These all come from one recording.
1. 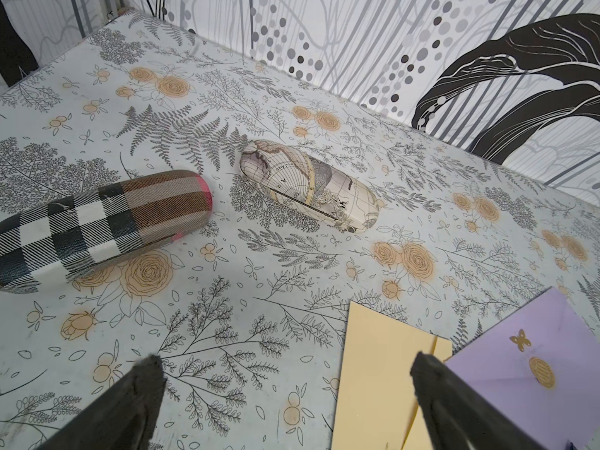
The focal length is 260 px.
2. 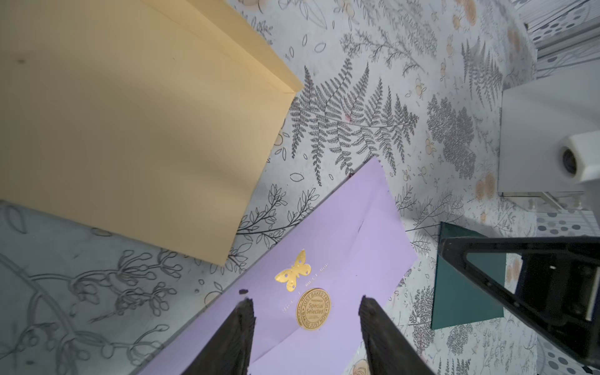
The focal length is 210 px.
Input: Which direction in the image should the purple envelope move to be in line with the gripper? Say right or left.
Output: left
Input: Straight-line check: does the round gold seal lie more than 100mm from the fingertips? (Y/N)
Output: N
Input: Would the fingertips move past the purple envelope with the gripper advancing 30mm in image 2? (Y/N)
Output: N
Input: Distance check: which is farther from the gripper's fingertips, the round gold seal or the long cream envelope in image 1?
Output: the round gold seal
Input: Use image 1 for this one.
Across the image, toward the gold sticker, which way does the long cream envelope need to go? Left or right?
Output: right
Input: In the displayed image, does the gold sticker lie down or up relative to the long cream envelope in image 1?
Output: up
